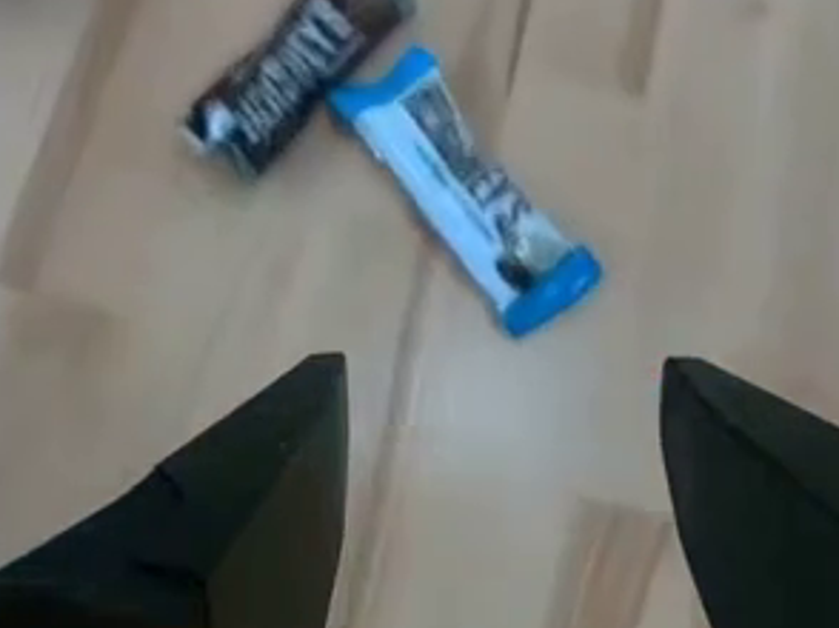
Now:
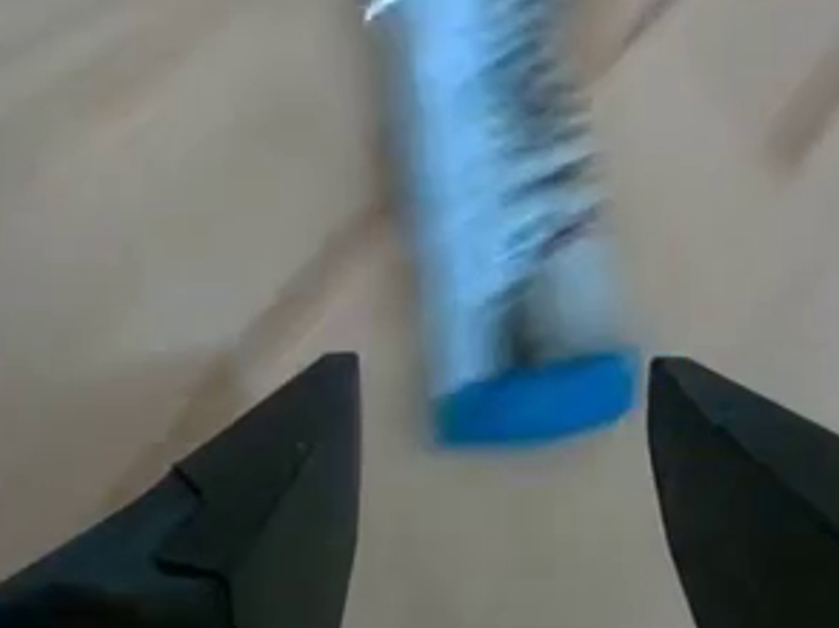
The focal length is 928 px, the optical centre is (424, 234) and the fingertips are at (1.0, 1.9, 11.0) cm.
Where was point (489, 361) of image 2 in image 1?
[513, 289]
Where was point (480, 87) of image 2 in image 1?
[436, 173]
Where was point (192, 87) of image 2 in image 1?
[316, 247]
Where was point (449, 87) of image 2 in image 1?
[421, 179]
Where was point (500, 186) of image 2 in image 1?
[470, 211]
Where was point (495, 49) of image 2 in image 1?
[436, 151]
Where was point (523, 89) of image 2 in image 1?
[459, 162]
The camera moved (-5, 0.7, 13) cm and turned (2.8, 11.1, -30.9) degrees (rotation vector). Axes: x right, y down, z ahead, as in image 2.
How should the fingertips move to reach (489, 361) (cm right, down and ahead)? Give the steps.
Match in image 1: (513, 289)
Lens distortion: small
Without the rotation = (513, 289) rotated by (-2.8, -11.1, 30.9) degrees = (288, 323)
Disparity in x = 288 - 489 = -201 px
Pixels from centre = 288 - 424 = -136 px
Depth = (focal length * move right - pixels from centre * move ahead) / disparity = (928 * (-5) - (-136) * 13) / (-201) = (-4640 - (-1768)) / (-201) = -2872 / (-201) = 14.3 cm
Right of the camera = (x - centre x) * depth / focal length = (489 - 424) * 14.3 / 928 = 1.0 cm
Down from the camera = (y - centre y) * depth / focal length = (361 - 234) * 14.3 / 928 = 2.0 cm
Offset = (right, down, depth) - fingertips = (1.0, 2.0, 14.3) - (1.0, 1.9, 11.0) = (0.0, 0.1, 3.3) cm
Would the fingertips close on that exact spot? no
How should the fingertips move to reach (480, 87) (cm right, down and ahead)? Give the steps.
Match in image 1: (436, 173)
Lens distortion: small
Without the rotation = (436, 173) rotated by (-2.8, -11.1, 30.9) degrees = (281, 183)
Disparity in x = 281 - 480 = -199 px
Pixels from centre = 281 - 424 = -143 px
Depth = (focal length * move right - pixels from centre * move ahead) / disparity = (928 * (-5) - (-143) * 13) / (-199) = (-4640 - (-1859)) / (-199) = -2781 / (-199) = 14.0 cm
Right of the camera = (x - centre x) * depth / focal length = (480 - 424) * 14.0 / 928 = 0.8 cm
Down from the camera = (y - centre y) * depth / focal length = (87 - 234) * 14.0 / 928 = -2.2 cm
Offset = (right, down, depth) - fingertips = (0.8, -2.2, 14.0) - (1.0, 1.9, 11.0) = (-0.2, -4.1, 3.0) cm
Would the fingertips close on that exact spot? no
